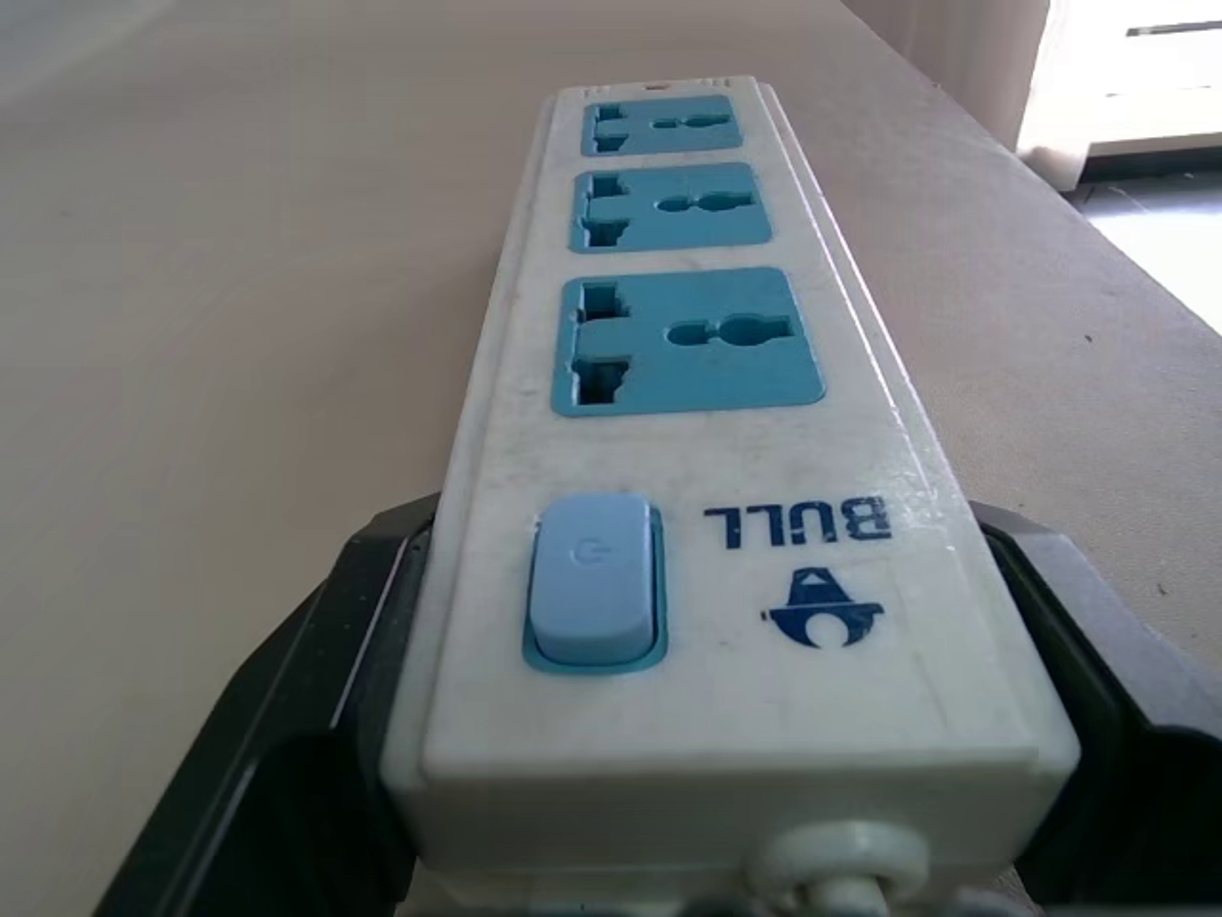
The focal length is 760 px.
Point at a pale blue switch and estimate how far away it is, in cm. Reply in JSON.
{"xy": [592, 583], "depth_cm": 6.6}
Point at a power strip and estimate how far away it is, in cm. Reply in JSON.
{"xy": [722, 654], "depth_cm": 6.3}
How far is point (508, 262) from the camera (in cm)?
12.0
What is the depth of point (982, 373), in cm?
14.3
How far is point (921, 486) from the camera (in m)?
0.075
